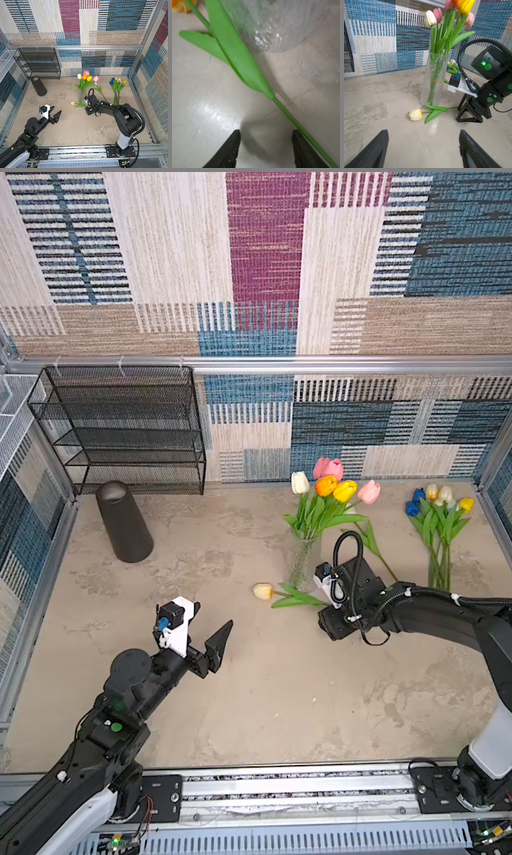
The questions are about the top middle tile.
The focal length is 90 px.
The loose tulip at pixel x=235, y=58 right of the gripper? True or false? false
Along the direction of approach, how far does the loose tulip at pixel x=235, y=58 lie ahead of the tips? 22 millimetres
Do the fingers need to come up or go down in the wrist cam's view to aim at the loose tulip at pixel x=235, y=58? up
